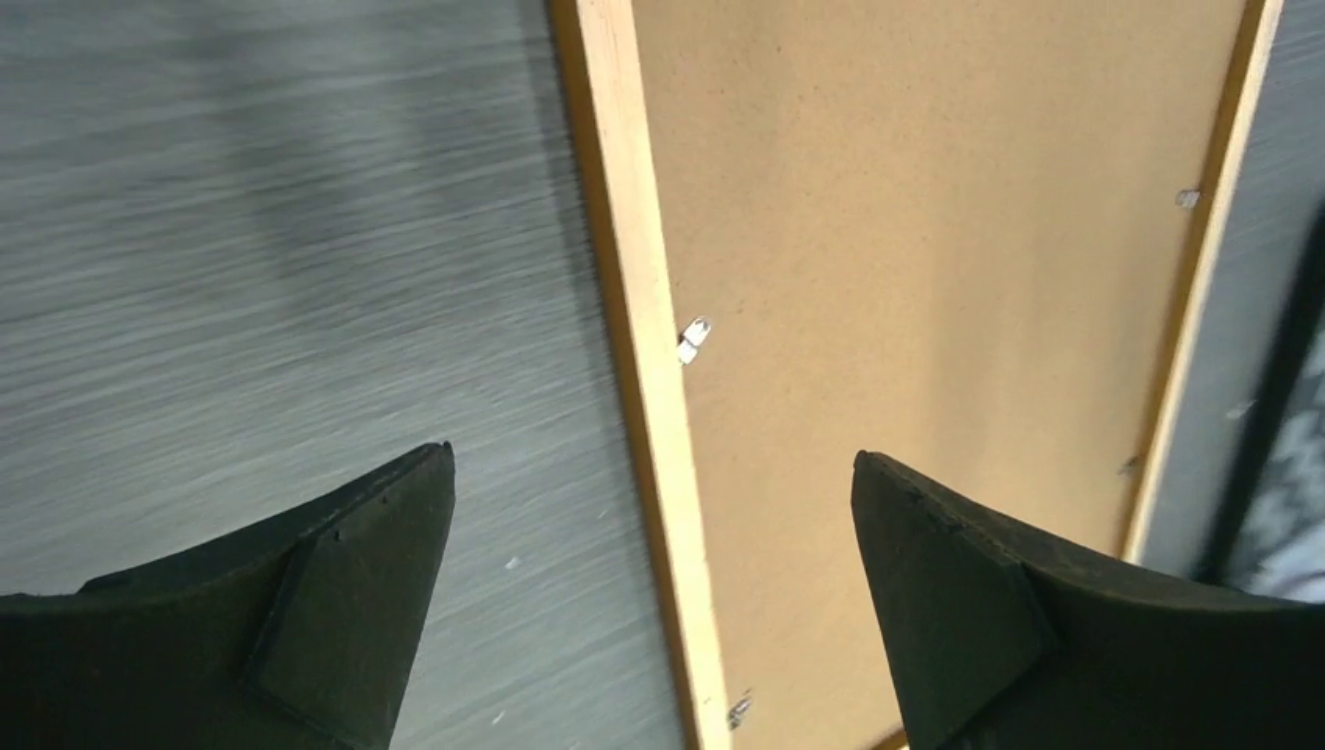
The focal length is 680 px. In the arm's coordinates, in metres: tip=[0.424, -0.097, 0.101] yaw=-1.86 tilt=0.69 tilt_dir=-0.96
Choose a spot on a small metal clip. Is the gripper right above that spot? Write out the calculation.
Small metal clip: pixel (697, 332)
Going straight down, the gripper lands at: (540, 358)
Error right in the picture ~ 0.055 m
Error up in the picture ~ 0.003 m
Picture right, in the arm's axes = (cos(yaw), sin(yaw)) = (cos(-1.86), sin(-1.86)) = (-0.285, -0.958)
Picture up, in the arm's axes = (-sin(yaw), cos(yaw)) = (0.958, -0.285)
Move = error right * picture right + error up * picture up = 0.055 * (-0.285, -0.958) + 0.003 * (0.958, -0.285) = (-0.013, -0.054) m
Target = tip + move = (0.424, -0.097) + (-0.013, -0.054) = (0.411, -0.151) m
Length of the move = sqrt((-0.013)**2 + (-0.054)**2) = 0.056 m
Lined up (within 0.02 m)? 0.056 >= 0.02, so no
